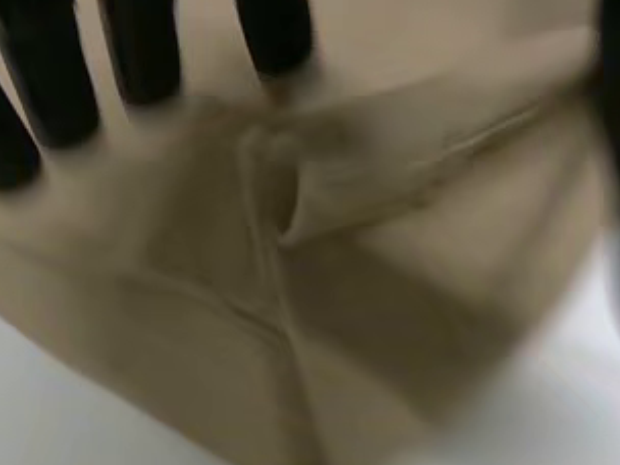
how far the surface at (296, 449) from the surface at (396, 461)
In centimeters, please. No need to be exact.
The 3D distance between the surface at (296, 449) and the surface at (396, 461) comes to 3 centimeters.
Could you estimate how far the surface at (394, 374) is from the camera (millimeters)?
Looking through the camera, the surface at (394, 374) is about 241 millimeters away.
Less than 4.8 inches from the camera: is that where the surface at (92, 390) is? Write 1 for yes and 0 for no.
0
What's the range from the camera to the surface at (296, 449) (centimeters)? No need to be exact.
The depth of the surface at (296, 449) is 23 centimeters.
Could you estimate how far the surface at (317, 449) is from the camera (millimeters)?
The camera is separated from the surface at (317, 449) by 233 millimeters.
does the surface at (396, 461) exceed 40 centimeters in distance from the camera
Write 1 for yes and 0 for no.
0
